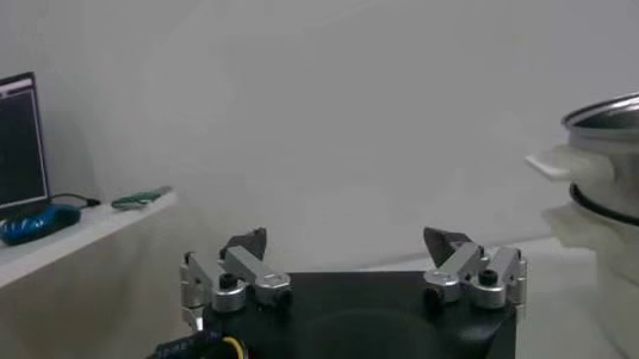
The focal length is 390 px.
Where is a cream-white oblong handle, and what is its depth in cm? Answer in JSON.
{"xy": [569, 165], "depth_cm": 31.9}
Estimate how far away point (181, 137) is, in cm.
73.9
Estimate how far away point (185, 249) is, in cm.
76.8
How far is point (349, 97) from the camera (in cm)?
66.7
